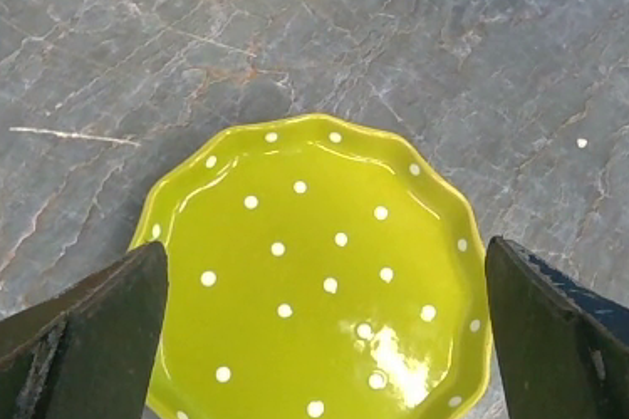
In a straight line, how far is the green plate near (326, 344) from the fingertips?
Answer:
20.4 centimeters
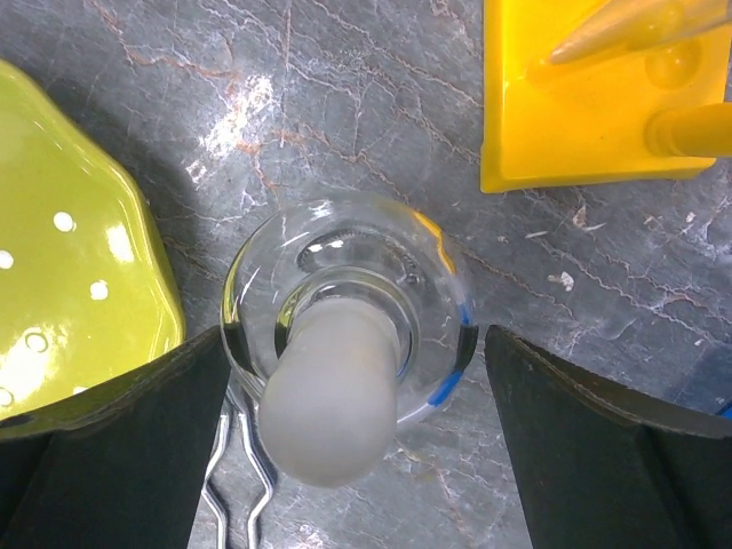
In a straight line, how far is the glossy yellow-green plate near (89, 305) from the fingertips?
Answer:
11.0 centimeters
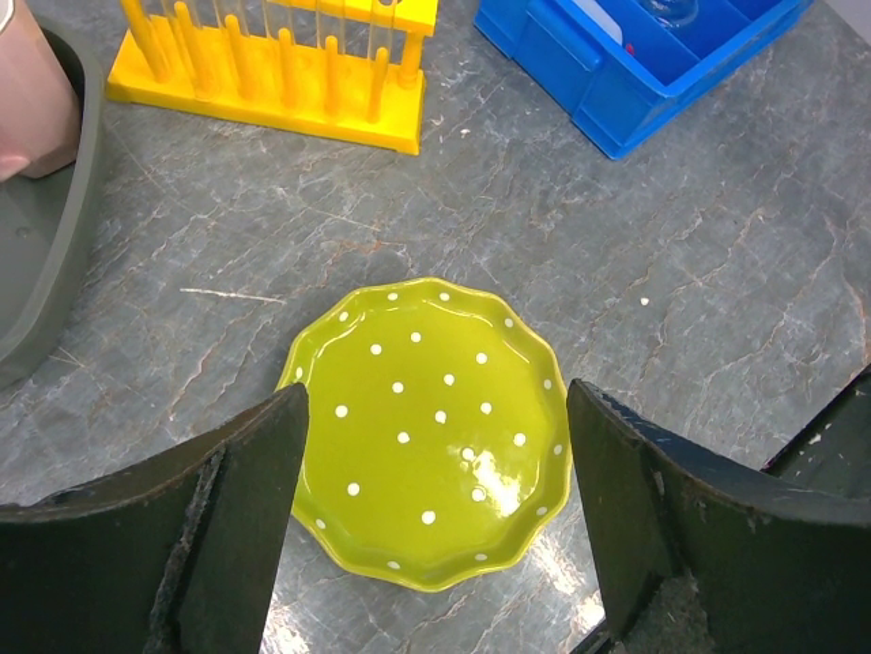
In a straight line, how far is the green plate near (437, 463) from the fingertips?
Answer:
20.3 centimeters
